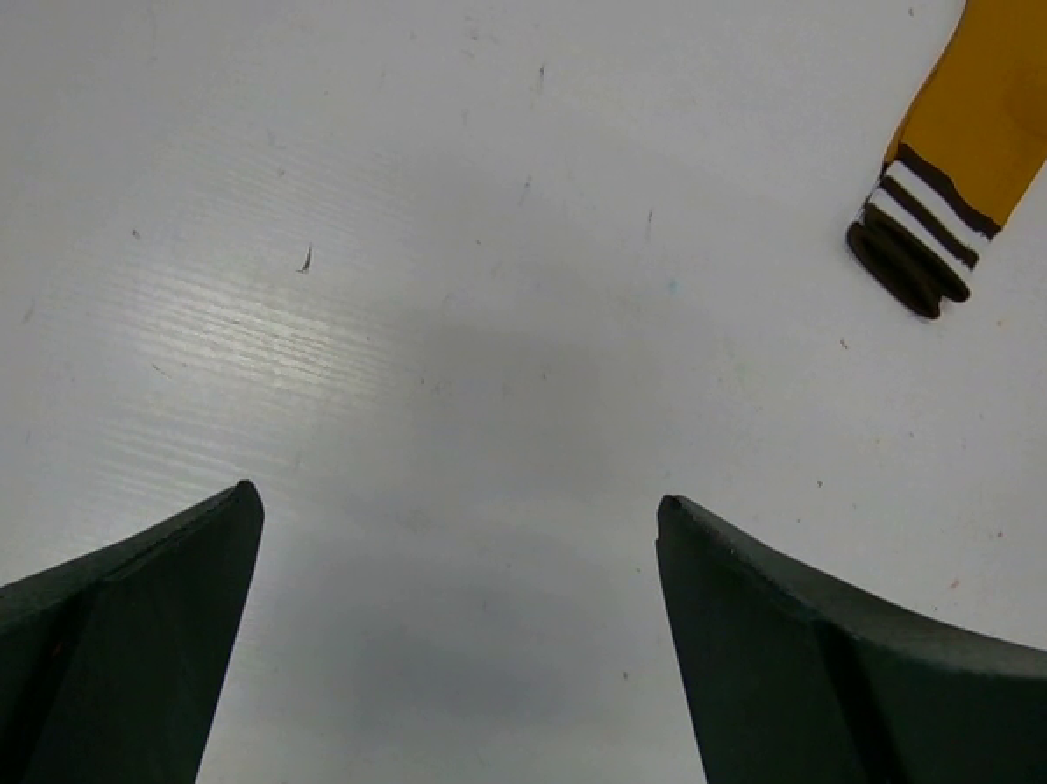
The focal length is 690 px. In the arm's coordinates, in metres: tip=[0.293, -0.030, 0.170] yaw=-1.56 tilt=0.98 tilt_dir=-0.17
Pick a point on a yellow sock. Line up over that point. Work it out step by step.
Yellow sock: pixel (968, 149)
Where the gripper would land: (380, 489)
Gap right in the picture ≈ 0.316 m
Gap up in the picture ≈ 0.190 m
Picture right, in the arm's axes = (cos(yaw), sin(yaw)) = (cos(-1.56), sin(-1.56)) = (0.011, -1.000)
Picture up, in the arm's axes = (-sin(yaw), cos(yaw)) = (1.000, 0.011)
Move = gap right × picture right + gap up × picture up = 0.316 × (0.011, -1.000) + 0.190 × (1.000, 0.011) = (0.193, -0.314) m
Target = tip + move = (0.293, -0.030) + (0.193, -0.314) = (0.486, -0.344) m
Length of the move = √(0.193² + (-0.314)²) = 0.369 m
Lined up before the move (within 0.02 m)? 0.369 ≥ 0.02, so no
